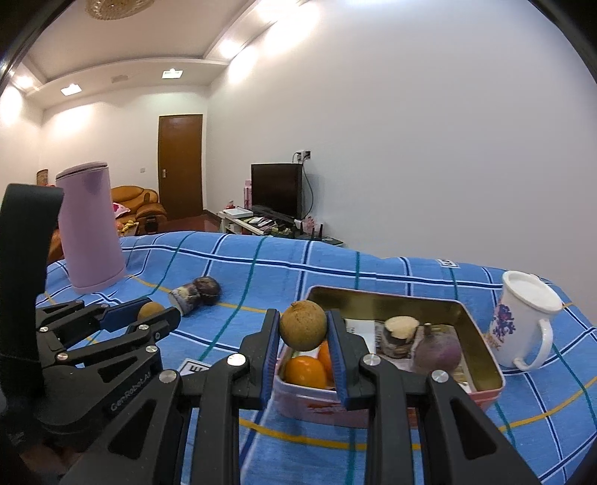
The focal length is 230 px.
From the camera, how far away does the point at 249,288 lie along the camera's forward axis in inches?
12.99

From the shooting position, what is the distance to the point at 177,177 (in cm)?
377.4

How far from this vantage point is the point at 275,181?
192.7cm

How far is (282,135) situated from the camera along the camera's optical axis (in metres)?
1.969

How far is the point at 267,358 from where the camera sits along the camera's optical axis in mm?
81

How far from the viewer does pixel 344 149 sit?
4.794 feet

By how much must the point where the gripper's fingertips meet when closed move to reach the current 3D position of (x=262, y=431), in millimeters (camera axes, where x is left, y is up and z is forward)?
(31, -102, 13)

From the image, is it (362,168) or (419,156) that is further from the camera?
(362,168)

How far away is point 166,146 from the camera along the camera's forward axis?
3.436m

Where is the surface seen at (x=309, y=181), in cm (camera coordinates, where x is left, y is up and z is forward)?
(-7.0, 62.2, 180.7)

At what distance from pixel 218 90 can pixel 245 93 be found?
51.44 inches

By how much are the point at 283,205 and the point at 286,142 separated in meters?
0.625

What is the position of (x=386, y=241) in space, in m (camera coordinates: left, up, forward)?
(-0.538, 0.096, 1.370)

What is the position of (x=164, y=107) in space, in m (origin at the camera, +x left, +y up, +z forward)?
(2.596, 2.852, 3.103)

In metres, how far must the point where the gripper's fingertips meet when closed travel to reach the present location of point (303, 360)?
0.074

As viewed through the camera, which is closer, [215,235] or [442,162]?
[215,235]

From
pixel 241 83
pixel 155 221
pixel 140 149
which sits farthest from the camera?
pixel 140 149

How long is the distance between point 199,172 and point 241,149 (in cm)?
184.5

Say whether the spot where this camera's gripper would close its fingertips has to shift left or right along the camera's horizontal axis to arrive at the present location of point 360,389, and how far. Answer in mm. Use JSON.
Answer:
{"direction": "right", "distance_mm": 19}

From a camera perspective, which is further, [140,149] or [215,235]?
[140,149]

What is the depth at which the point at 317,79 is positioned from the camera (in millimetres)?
1464

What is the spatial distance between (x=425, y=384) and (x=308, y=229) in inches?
63.44

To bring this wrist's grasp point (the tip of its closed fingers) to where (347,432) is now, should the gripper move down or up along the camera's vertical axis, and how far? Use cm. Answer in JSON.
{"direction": "down", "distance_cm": 10.6}

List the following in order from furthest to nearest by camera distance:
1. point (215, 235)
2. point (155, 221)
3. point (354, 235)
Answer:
1. point (155, 221)
2. point (354, 235)
3. point (215, 235)

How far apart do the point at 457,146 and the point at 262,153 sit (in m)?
1.945

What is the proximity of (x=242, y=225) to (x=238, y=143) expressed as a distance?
140.9 cm

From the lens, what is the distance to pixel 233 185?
3017 mm
